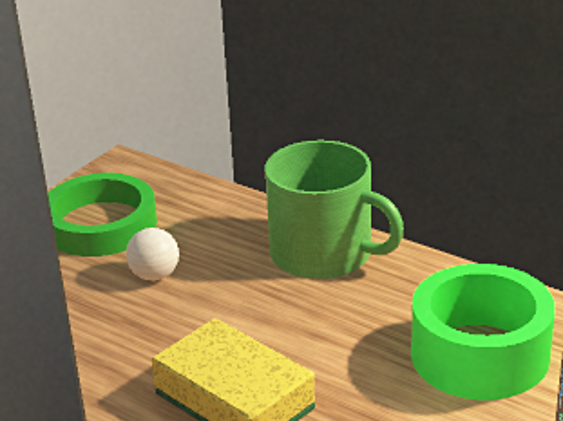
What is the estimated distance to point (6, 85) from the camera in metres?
0.631

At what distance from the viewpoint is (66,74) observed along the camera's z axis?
6.425 feet

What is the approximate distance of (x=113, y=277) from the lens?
42.51 inches

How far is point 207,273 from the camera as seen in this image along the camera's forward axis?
3.539 ft

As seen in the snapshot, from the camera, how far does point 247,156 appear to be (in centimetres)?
144.9

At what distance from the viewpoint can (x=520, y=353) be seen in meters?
0.913
